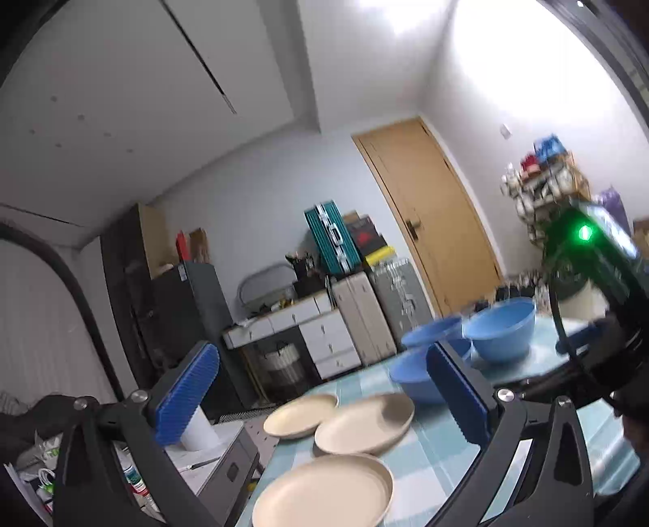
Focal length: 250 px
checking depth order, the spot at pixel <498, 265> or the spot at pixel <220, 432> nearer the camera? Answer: the spot at pixel <220, 432>
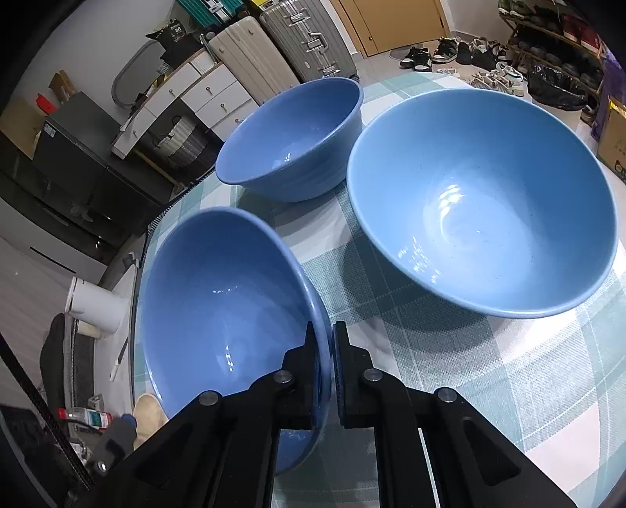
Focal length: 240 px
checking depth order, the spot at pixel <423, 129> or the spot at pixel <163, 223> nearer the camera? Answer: the spot at pixel <423, 129>
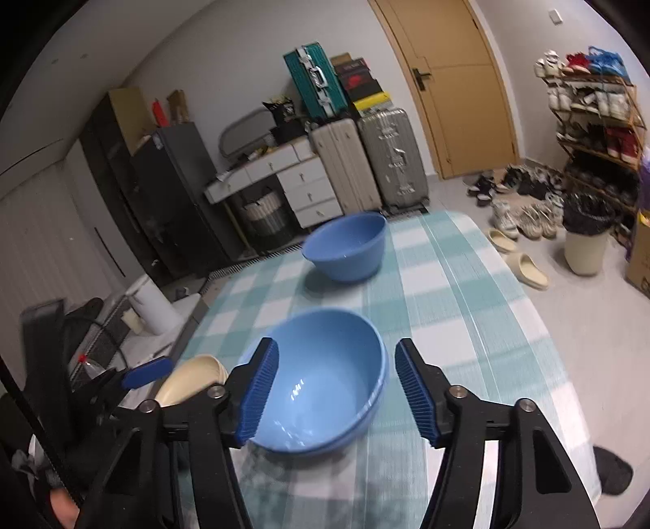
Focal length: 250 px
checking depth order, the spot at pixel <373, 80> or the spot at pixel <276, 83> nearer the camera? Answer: the spot at pixel <373, 80>
